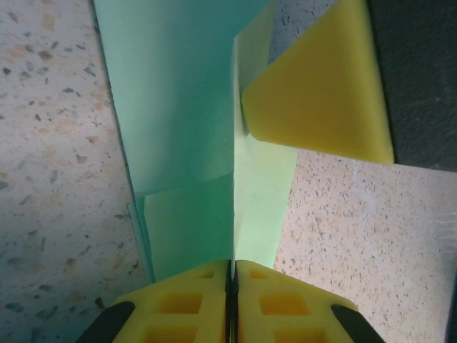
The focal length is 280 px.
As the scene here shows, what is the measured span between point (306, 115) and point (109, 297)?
0.076 meters

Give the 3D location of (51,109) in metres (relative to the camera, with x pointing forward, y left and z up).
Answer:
(0.081, 0.052, 0.018)

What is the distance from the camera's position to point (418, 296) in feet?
0.816

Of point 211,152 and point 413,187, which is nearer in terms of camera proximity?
point 211,152

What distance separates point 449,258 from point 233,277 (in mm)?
386

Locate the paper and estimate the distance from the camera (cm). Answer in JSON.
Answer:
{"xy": [186, 143], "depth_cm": 11.1}

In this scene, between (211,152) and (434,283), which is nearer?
(211,152)

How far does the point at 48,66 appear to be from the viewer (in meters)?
0.083

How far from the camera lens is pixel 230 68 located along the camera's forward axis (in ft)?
0.429

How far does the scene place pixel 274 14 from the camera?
173 mm

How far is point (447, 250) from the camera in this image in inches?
13.46

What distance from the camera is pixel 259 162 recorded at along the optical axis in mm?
138

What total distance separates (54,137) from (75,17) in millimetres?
42

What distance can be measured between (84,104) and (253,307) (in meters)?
0.078

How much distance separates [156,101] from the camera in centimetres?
10.5

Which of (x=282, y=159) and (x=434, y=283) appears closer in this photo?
(x=282, y=159)

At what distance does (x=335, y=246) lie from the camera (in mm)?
172

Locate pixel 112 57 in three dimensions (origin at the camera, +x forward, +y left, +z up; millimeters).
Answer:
(97, 41, 40)
